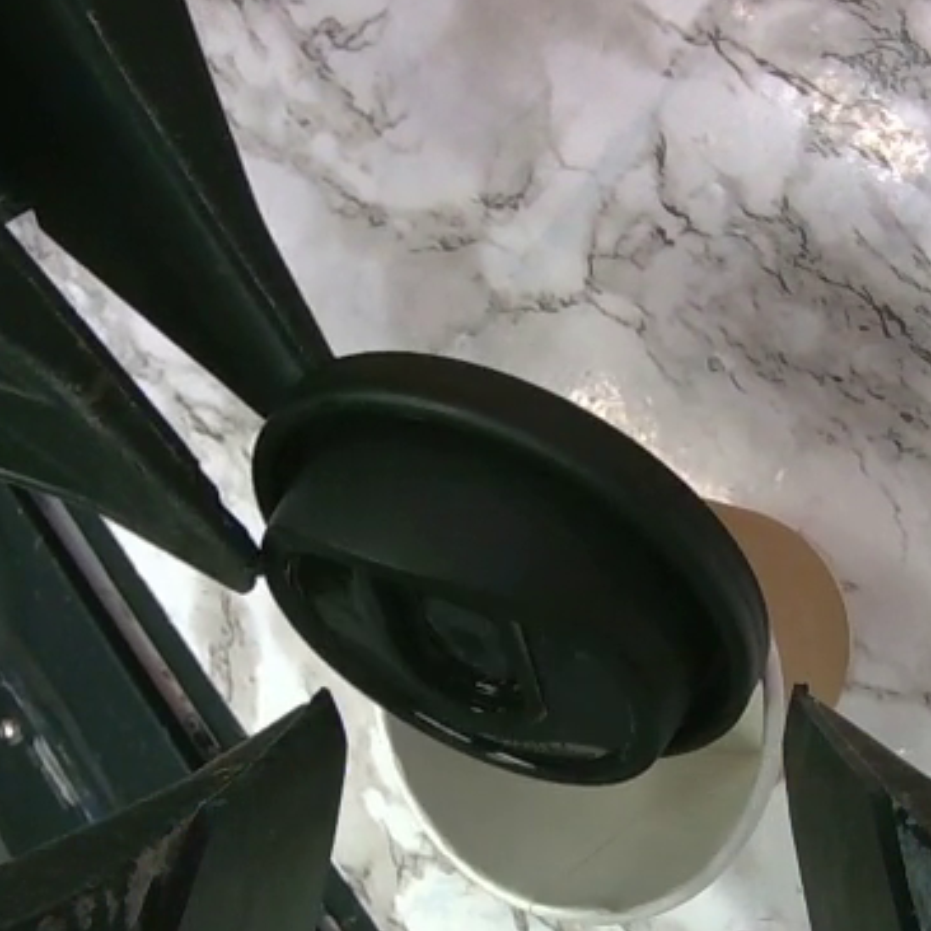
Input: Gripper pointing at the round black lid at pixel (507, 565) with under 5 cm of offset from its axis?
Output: yes
